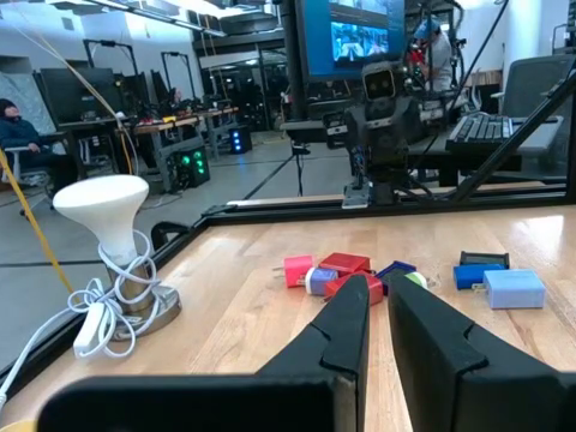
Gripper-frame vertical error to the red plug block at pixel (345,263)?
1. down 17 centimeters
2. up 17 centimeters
1. down 17 centimeters

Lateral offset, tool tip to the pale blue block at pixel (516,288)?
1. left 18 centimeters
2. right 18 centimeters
2. right 18 centimeters

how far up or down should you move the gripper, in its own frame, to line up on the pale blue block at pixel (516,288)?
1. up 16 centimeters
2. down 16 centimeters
2. down 16 centimeters

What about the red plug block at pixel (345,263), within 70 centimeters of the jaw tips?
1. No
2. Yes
2. Yes

